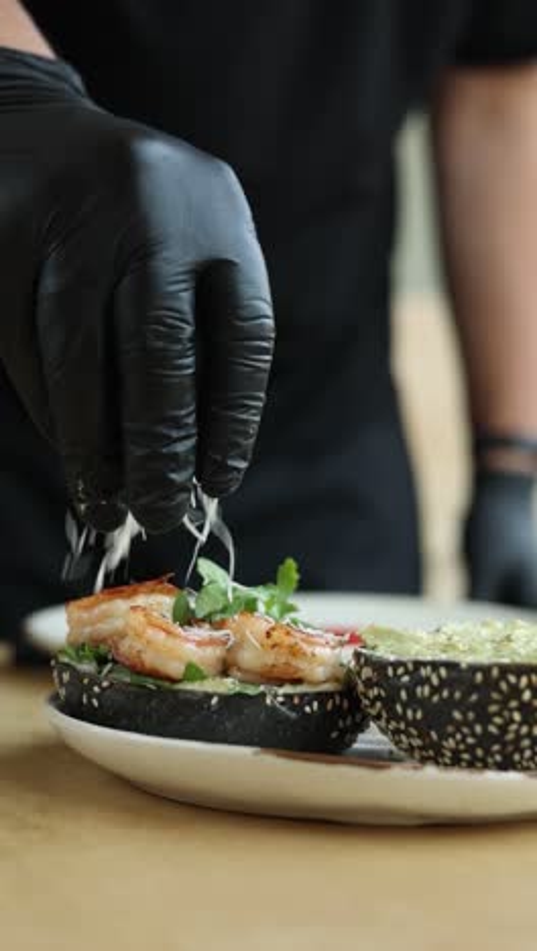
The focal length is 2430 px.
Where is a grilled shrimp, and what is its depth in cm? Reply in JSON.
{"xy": [281, 651], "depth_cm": 81.0}
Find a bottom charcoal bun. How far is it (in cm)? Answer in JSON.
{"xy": [216, 710], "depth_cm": 80.2}
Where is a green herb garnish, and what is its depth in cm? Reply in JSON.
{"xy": [236, 596], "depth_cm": 86.3}
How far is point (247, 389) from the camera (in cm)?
86.1
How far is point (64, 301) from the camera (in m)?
0.842
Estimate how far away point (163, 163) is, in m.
0.839
